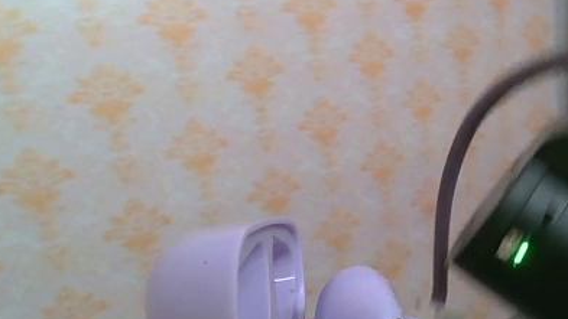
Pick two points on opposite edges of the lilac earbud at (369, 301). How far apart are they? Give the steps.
Physical size: about 1.2 cm
Edge pixels: (320, 295), (398, 305)
Size in the image = sqrt((398 - 320)^2 + (305 - 295)^2) = 79 px
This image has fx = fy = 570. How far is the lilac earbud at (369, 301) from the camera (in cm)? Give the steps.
Distance from the camera = focal length * physical size / size in the image = 570 * 1.2 / 79 = 8.7 cm
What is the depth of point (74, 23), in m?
0.468
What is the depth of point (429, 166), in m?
0.718
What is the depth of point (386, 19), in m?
0.643
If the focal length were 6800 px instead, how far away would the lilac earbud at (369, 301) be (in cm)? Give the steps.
Distance from the camera = focal length * physical size / size in the image = 6800 * 1.2 / 79 = 103.3 cm
